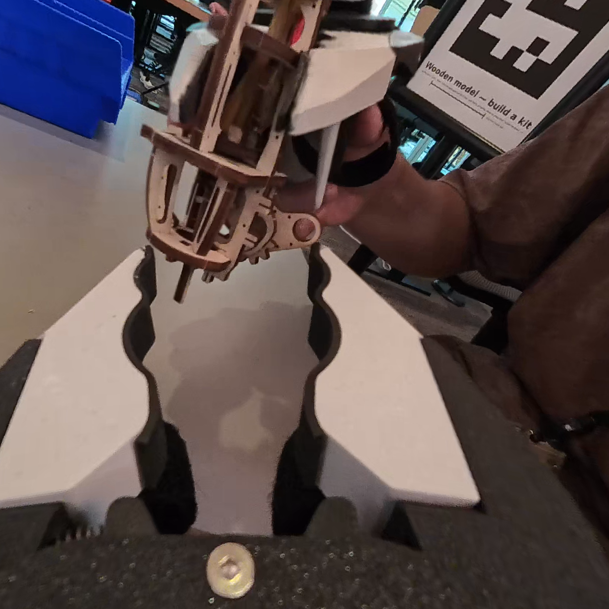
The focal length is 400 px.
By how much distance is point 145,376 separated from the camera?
3.09 inches

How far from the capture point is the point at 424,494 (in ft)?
0.221

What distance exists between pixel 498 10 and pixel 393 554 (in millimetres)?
725

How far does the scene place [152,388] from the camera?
0.249 feet

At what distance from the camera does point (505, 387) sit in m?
0.404

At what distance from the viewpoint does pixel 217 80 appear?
10.0cm

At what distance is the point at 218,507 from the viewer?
0.610 feet

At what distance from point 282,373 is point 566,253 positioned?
0.840ft

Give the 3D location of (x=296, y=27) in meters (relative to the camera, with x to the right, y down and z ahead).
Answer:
(-0.004, -0.080, 0.114)

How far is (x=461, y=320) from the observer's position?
258.4 cm

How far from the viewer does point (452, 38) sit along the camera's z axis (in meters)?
0.619

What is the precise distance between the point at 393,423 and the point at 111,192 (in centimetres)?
34.6

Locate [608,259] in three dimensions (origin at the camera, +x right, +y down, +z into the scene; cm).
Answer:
(21.5, -3.3, 33.5)

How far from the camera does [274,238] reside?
141 mm

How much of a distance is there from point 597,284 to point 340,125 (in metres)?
0.279

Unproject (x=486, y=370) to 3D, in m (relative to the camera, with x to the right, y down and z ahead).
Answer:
(0.170, 0.063, 0.429)
